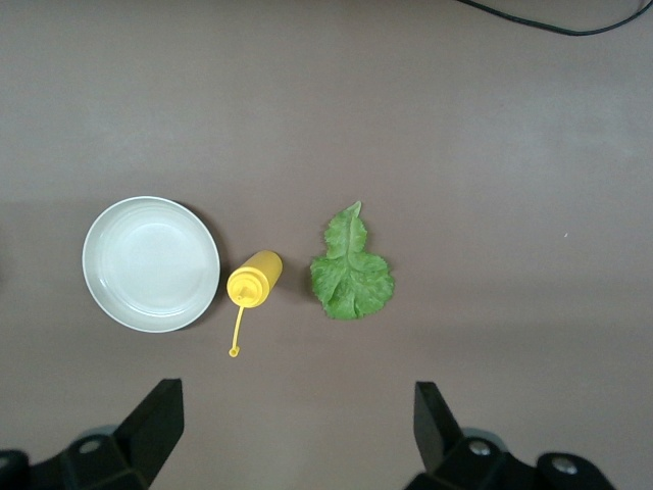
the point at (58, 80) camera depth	22 inches.
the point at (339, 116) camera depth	22 inches.
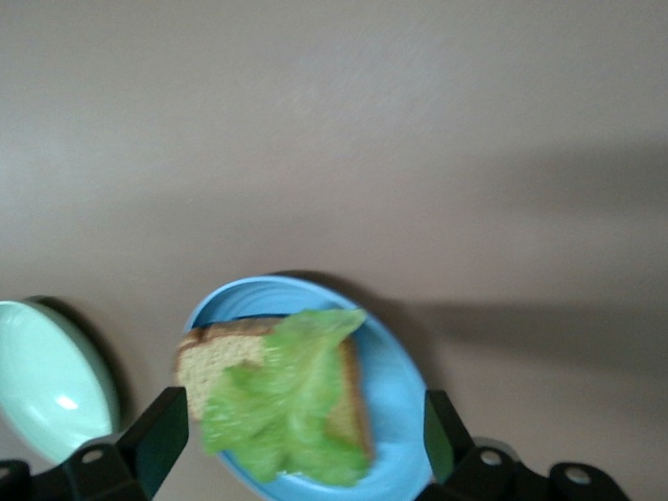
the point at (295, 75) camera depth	9 inches.
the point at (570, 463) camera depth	4 inches.
